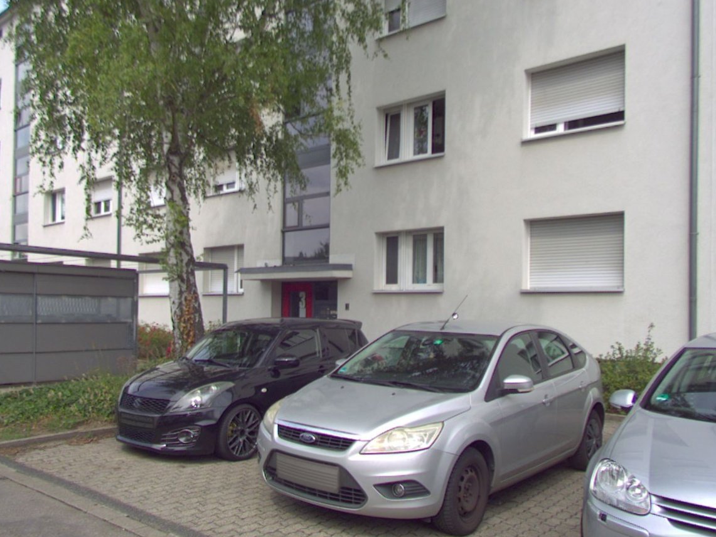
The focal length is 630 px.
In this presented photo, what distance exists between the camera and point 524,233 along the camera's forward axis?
12071 mm

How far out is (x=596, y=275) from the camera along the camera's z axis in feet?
37.7

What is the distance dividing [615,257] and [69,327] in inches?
401

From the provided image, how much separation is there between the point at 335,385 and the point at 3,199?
86.5 ft

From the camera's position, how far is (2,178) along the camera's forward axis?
26.5m

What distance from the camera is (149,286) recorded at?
773 inches

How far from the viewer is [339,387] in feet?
17.4

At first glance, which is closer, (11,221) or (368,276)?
(368,276)

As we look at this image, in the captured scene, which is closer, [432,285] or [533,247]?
[533,247]

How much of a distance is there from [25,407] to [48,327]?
4243 millimetres

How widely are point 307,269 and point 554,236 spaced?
5326 millimetres

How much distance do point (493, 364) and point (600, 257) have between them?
713 cm

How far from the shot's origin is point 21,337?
11076mm

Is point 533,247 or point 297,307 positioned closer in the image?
point 533,247

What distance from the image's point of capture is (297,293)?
16.8 meters

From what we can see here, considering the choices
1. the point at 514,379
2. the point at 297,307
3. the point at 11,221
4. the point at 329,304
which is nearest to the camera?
the point at 514,379

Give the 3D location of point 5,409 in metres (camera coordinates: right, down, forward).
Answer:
(-4.71, 1.84, 7.92)

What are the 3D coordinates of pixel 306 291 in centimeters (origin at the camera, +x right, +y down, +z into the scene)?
(-130, 56, 1570)

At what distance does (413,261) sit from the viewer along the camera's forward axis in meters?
13.9

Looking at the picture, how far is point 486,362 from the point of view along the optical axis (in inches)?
202

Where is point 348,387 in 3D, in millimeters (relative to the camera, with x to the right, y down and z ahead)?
(-81, 961, 5188)

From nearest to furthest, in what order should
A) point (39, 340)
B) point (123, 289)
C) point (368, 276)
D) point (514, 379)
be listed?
point (514, 379), point (39, 340), point (123, 289), point (368, 276)

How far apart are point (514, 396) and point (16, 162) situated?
2703cm
